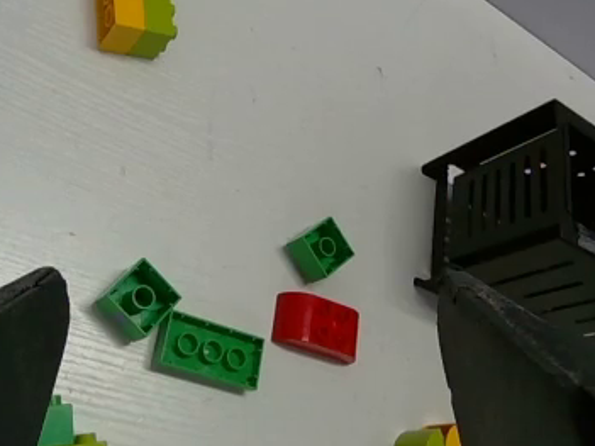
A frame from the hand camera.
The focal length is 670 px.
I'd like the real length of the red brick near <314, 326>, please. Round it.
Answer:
0.06 metres
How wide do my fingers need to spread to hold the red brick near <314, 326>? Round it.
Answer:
0.04 metres
